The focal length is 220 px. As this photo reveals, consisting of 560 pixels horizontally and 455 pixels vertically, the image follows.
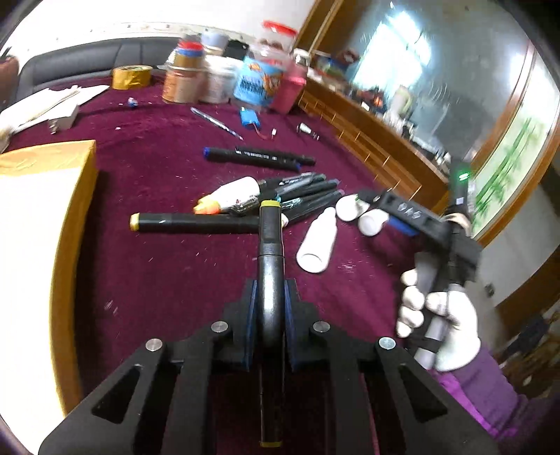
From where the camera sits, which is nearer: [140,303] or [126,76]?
[140,303]

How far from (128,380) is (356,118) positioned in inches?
46.27

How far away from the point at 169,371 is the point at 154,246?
12.7 cm

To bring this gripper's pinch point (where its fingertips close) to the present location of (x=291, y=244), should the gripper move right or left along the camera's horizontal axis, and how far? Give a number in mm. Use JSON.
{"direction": "right", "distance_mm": 24}

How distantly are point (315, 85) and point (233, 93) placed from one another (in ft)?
3.246

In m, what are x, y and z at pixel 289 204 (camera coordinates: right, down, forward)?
(0.023, -0.031, 0.244)

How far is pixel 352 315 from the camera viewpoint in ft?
0.636

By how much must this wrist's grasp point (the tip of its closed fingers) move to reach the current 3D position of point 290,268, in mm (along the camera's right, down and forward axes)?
(21, 1, 75)

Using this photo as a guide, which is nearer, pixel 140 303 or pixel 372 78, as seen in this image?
pixel 140 303

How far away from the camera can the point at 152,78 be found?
410 millimetres

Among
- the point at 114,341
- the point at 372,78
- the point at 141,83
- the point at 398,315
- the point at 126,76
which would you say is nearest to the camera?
the point at 114,341

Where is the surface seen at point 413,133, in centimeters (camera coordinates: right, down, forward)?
(67.6, -45.7, 77.2)

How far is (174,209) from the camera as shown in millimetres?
197

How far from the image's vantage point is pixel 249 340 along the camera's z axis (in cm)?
7.5

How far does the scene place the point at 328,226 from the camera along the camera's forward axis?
0.233 metres

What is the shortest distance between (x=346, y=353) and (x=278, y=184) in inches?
8.86

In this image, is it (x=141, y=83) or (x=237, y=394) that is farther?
(x=141, y=83)

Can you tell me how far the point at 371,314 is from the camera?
0.665ft

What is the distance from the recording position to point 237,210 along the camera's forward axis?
206mm

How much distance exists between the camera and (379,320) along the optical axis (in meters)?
0.201

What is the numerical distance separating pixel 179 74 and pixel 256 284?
41.4 centimetres

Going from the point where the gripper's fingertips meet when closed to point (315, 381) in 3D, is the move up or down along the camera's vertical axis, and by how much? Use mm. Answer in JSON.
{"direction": "down", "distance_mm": 85}

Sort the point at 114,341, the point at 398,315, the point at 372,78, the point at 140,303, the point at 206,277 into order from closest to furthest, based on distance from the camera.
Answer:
the point at 114,341
the point at 140,303
the point at 206,277
the point at 398,315
the point at 372,78

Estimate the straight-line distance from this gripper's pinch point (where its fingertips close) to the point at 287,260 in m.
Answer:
0.083

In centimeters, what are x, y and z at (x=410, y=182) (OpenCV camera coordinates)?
(62.6, -21.4, 79.6)

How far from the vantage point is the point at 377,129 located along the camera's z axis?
0.843 metres

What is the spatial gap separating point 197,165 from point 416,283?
0.954 feet
